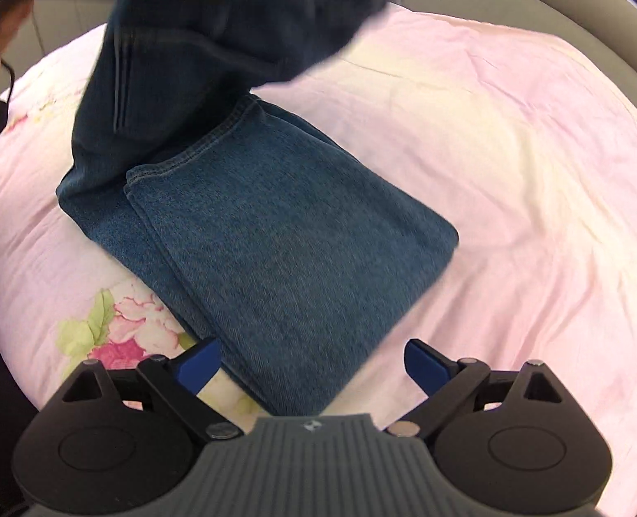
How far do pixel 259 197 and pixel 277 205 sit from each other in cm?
1.9

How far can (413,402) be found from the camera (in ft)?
0.678

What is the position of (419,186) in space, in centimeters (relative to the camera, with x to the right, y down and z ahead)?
(10.4, -7.5, 29.6)

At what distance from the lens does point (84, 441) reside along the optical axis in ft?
0.132

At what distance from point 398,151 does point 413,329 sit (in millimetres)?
197

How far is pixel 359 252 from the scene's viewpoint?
0.247 metres

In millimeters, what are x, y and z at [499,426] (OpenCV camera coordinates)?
(40, 36, 50)

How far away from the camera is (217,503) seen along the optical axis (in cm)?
3.4

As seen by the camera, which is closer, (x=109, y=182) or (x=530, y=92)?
(x=109, y=182)

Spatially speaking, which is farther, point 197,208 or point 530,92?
point 530,92

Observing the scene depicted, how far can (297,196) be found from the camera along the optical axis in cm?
27.0

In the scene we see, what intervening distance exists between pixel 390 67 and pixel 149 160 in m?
0.405

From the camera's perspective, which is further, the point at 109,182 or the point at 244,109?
the point at 244,109

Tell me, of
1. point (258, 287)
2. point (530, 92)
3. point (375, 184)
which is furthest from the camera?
point (530, 92)

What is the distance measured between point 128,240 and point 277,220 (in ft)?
0.457

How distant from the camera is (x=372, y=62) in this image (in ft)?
1.426

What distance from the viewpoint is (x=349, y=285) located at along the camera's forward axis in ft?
0.767

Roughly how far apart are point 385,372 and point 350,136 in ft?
0.821

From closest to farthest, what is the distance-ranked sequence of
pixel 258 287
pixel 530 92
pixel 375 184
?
pixel 258 287, pixel 375 184, pixel 530 92

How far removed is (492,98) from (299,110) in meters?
0.361

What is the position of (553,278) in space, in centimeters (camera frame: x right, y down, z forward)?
(26.1, 1.9, 26.4)

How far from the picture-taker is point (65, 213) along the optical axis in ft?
0.838

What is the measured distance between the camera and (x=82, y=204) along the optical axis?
0.247m
